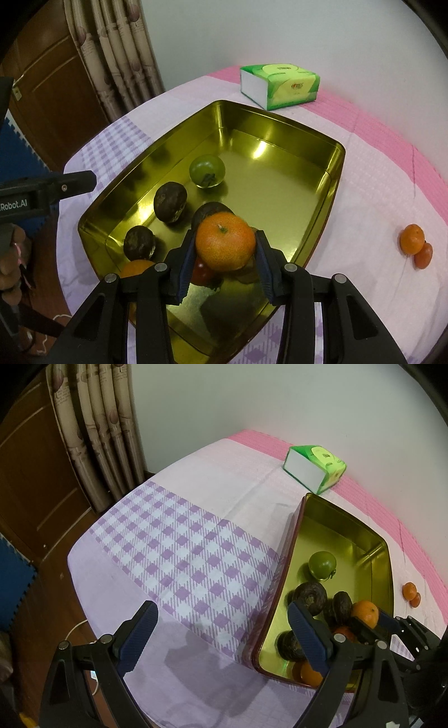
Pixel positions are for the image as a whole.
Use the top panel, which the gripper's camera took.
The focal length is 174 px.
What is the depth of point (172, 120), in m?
0.280
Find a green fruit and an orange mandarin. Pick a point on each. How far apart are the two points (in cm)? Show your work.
Green fruit: at (207, 170), depth ≈ 16.5 cm
Orange mandarin: at (225, 245), depth ≈ 9.6 cm
Gap in the image plane ≈ 5.3 cm
Depth gap = 16.5 - 9.6 = 6.9 cm
Total distance = √(gap in the image plane² + depth gap²) = √(5.3² + 6.9²) = 8.7 cm
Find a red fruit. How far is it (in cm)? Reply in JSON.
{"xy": [202, 273], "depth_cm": 11.5}
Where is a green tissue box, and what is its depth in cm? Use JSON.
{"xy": [280, 85], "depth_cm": 23.5}
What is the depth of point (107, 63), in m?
0.580
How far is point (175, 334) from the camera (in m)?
0.103
